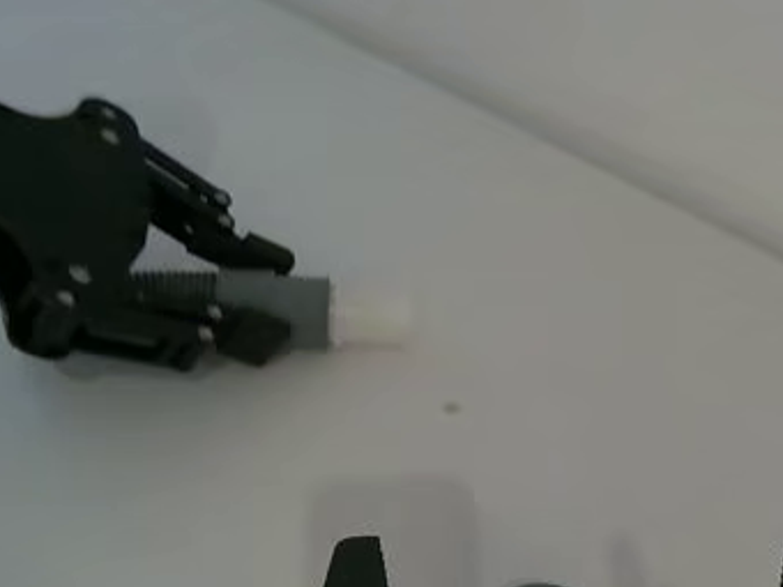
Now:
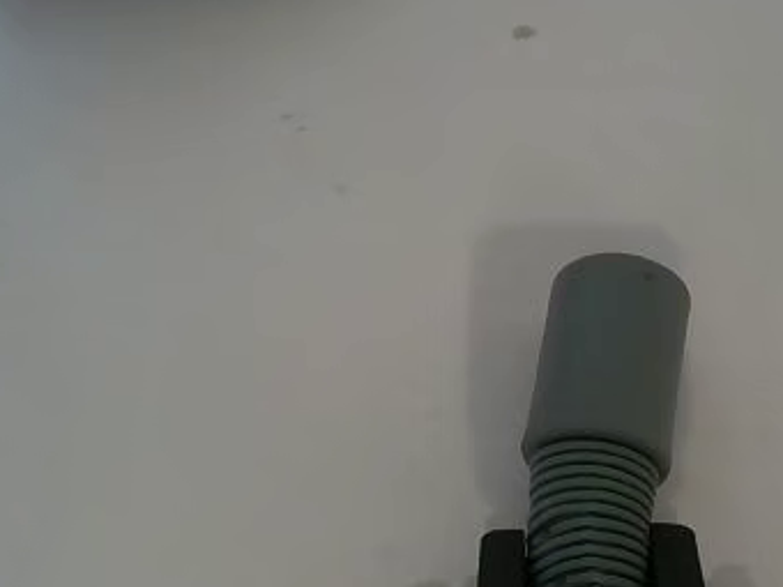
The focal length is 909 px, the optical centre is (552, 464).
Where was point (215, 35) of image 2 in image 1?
[221, 425]
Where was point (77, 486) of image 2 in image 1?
out of view
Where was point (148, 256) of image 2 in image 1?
out of view
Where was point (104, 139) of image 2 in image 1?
[141, 512]
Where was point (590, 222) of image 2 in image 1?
[520, 550]
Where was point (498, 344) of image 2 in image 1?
out of view
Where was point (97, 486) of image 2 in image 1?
out of view
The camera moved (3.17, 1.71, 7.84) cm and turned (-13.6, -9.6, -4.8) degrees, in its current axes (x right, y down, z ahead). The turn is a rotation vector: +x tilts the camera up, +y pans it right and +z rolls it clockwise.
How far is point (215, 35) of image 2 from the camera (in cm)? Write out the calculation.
Same point in image 1: (221, 425)
Lens distortion: small
Corrected for the turn = (221, 425) rotated by (13.6, 9.6, 4.8) degrees = (389, 187)
Disparity in x = 389 - 215 = 174 px
Pixels from centre = 389 - 552 = -163 px
Depth = (focal length * move right - pixels from centre * move ahead) / disparity = (909 * 3.17 - (-163) * 7.84) / 174 = (2881.53 - (-1277.92)) / 174 = 4159.45 / 174 = 23.9 cm
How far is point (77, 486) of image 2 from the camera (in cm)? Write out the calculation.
Same point in image 1: out of view, so can't triangulate
Estimated depth ≈ 19.4 cm
